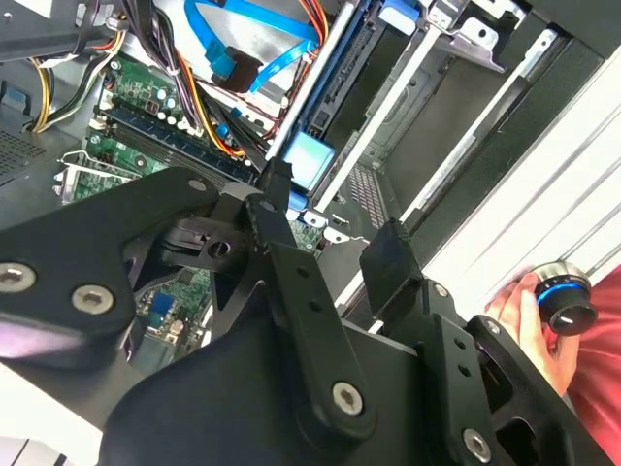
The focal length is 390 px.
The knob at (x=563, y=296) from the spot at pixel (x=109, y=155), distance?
18.3 inches
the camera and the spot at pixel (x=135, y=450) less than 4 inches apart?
Yep
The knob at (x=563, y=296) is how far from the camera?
15.2 inches
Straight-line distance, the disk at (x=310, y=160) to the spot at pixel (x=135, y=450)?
6.7 inches
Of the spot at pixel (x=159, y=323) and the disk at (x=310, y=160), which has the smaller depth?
The disk at (x=310, y=160)
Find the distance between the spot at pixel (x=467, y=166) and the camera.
7.3 inches
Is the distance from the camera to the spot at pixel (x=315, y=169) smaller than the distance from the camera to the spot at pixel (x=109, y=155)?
Yep
